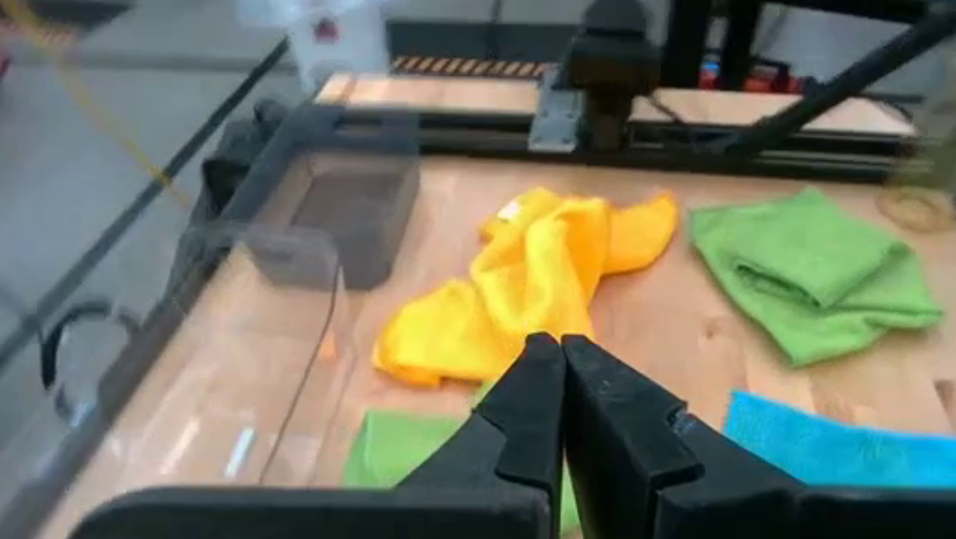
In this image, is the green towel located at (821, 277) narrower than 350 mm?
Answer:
Yes
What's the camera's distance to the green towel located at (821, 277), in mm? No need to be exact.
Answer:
Roughly 505 mm
